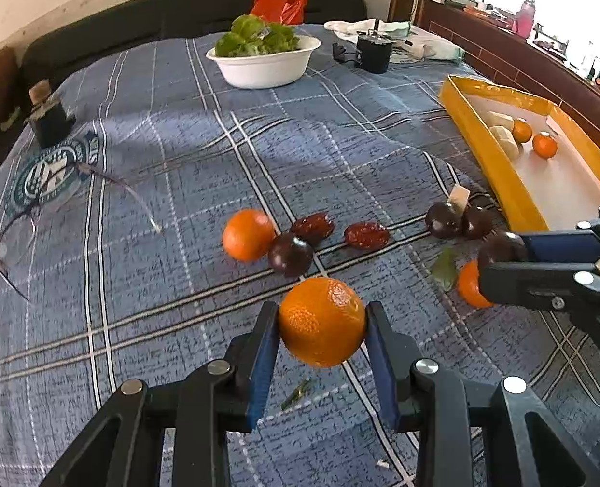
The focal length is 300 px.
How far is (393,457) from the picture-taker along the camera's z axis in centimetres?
12.5

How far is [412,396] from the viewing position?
70 millimetres

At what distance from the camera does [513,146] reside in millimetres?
246

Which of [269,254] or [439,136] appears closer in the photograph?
[269,254]

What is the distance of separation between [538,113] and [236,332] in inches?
20.85

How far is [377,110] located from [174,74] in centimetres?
33.0

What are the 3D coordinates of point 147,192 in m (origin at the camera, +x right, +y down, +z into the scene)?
(-0.137, -0.044, 0.239)

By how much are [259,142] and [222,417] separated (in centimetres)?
24.6

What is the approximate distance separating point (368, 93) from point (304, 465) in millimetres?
389

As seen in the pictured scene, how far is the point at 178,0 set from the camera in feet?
3.12

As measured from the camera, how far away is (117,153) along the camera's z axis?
0.27m

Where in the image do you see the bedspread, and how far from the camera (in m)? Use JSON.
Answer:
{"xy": [179, 139], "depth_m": 0.279}

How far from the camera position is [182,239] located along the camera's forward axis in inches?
8.29

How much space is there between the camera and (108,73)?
1.355ft

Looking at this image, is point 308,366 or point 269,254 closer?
point 308,366

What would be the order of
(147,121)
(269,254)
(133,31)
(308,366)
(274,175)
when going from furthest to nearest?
1. (133,31)
2. (147,121)
3. (274,175)
4. (269,254)
5. (308,366)

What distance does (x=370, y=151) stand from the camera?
0.25m

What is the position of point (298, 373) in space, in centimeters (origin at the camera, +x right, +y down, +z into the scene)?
(-0.2, 7.4, 15.7)
